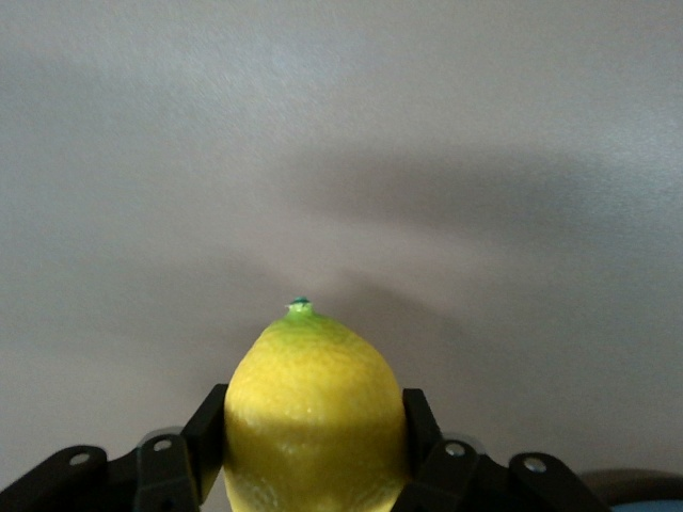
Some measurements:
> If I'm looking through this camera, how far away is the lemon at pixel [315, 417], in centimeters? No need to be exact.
Looks like 12 centimeters.
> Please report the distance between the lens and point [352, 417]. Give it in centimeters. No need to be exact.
The camera is 12 centimeters from point [352, 417].
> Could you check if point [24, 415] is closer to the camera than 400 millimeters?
Yes.
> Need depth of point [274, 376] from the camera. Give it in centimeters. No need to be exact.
Looks like 13 centimeters.
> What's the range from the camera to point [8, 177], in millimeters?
Close to 197 millimeters.
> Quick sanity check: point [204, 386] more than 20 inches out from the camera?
No.
